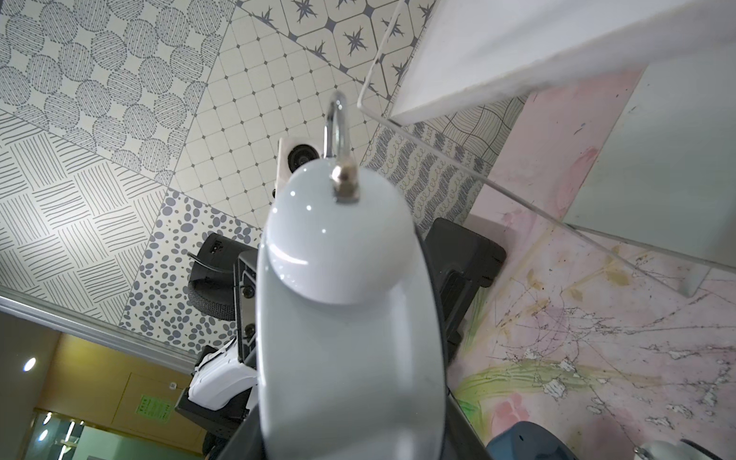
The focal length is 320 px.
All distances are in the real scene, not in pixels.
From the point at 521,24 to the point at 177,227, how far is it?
701mm

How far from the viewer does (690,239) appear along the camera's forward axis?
0.196m

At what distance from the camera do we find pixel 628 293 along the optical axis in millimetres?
368

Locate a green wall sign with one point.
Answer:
(153, 408)

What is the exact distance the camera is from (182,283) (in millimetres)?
669

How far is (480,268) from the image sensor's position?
0.541 meters

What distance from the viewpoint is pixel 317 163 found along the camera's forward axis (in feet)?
0.267

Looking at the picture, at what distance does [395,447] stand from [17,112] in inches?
32.72

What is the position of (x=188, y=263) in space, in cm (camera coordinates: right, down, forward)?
(-39.0, 6.9, 66.2)

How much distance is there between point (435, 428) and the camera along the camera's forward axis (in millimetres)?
73

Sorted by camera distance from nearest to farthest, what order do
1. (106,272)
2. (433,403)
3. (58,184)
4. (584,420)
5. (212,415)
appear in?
(433,403) → (584,420) → (212,415) → (58,184) → (106,272)

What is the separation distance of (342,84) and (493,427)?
612mm

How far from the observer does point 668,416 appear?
0.300m

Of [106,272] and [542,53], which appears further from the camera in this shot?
[106,272]

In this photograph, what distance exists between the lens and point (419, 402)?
74 mm

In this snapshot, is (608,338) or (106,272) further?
(106,272)

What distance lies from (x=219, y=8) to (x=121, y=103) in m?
0.246

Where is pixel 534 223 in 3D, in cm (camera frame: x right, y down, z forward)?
(26.5, -0.9, 53.0)
